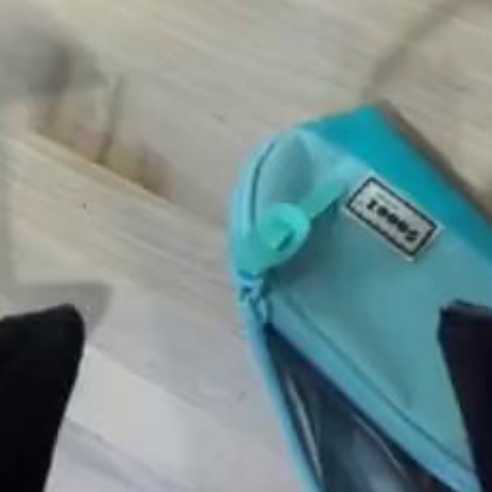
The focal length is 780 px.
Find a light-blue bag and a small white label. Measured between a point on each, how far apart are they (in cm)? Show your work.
Light-blue bag: pixel (366, 247), depth ≈ 29.0 cm
Small white label: pixel (377, 206), depth ≈ 29.5 cm
Difference in the image plane ≈ 1.6 cm
Depth difference = 29.5 - 29.0 = 0.5 cm
Straight-line distance = √(difference in the image plane² + depth difference²) = √(1.6² + 0.5²) = 1.7 cm
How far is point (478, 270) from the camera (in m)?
0.293
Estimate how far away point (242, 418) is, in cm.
39.0
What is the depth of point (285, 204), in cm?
27.2
